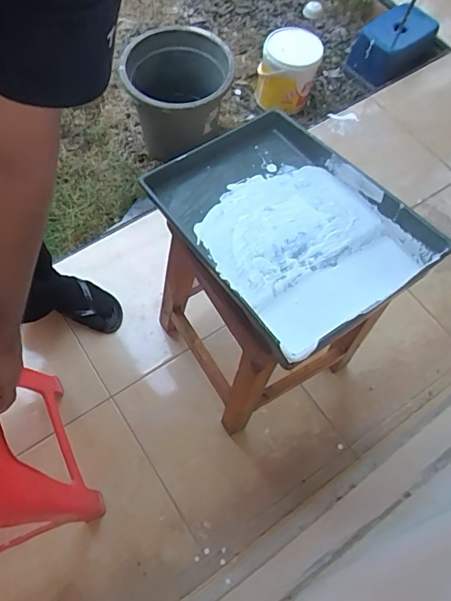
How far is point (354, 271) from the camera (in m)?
0.638
